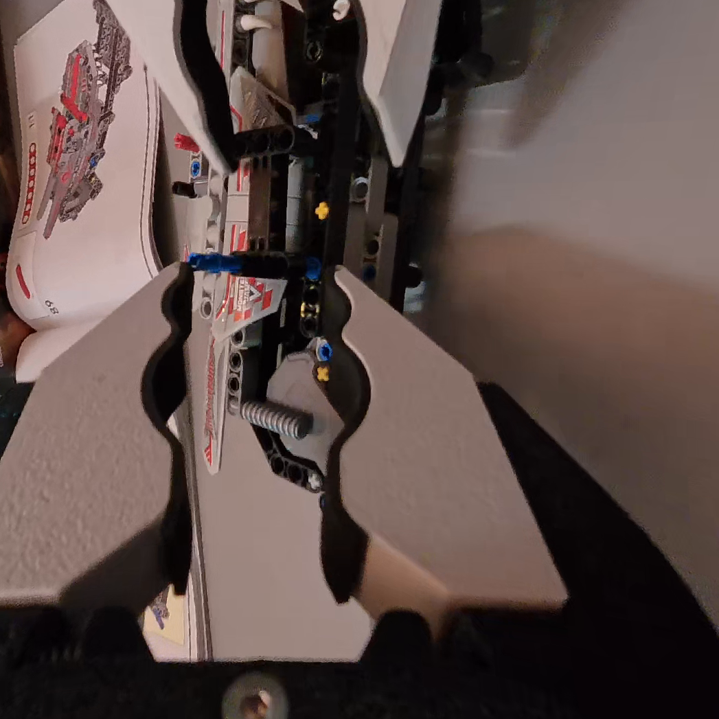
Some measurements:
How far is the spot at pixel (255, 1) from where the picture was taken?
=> I'd estimate 16.2 cm.
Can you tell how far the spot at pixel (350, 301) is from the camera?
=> It's 11.8 cm away.
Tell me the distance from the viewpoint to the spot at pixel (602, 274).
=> Close to 17.9 cm.
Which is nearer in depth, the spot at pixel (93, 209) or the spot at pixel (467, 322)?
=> The closer one is the spot at pixel (467, 322).
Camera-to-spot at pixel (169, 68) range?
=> Approximately 12.5 cm.
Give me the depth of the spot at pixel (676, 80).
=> Estimated at 16.7 cm.
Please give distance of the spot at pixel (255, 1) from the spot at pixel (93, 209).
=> It's about 15.7 cm.
